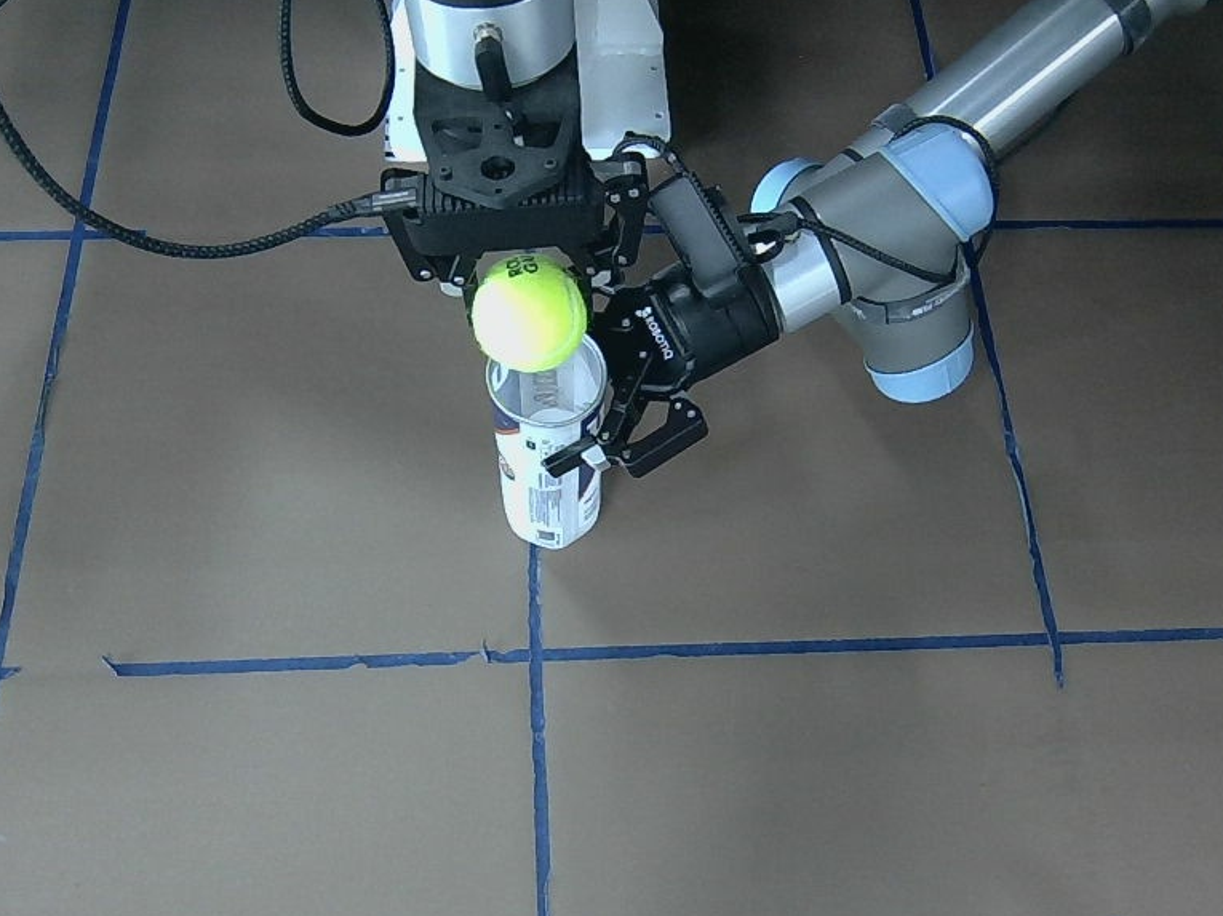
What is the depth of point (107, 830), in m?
0.770
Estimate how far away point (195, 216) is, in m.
0.985
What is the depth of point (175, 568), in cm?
84.6
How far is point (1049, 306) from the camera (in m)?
0.990
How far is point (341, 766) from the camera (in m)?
0.790
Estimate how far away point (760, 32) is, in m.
1.116
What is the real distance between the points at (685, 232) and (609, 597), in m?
0.320
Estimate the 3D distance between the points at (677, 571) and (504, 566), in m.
0.135
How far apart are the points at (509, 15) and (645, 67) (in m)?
0.650
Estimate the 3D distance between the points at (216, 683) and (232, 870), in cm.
13.6
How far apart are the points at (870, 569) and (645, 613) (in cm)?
18.4
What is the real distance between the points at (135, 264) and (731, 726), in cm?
64.4
